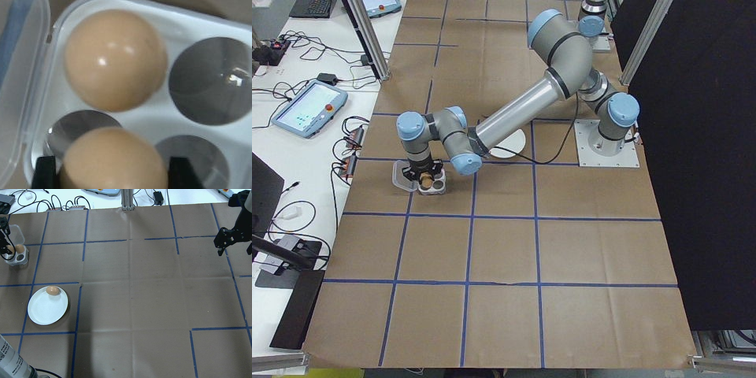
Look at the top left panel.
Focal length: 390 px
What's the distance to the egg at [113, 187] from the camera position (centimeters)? 13.3 cm
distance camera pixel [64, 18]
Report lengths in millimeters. 169 mm
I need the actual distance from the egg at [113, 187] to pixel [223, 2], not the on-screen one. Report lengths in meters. 0.103 m
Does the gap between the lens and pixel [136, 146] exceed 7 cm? yes
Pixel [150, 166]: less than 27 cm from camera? yes
